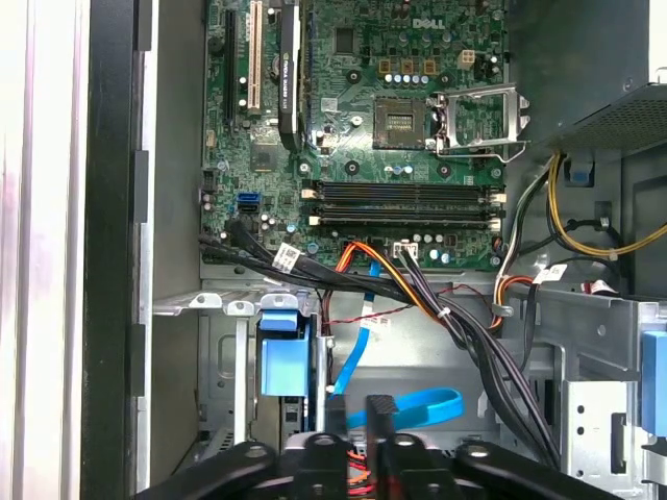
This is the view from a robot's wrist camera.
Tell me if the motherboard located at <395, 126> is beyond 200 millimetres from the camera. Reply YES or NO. YES
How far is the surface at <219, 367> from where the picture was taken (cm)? 34.9 centimetres
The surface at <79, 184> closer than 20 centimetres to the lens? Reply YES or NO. NO
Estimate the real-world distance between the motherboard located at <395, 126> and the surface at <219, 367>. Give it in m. 0.249 metres
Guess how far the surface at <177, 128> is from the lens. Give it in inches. 10.7 inches
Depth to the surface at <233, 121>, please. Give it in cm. 33.6 centimetres
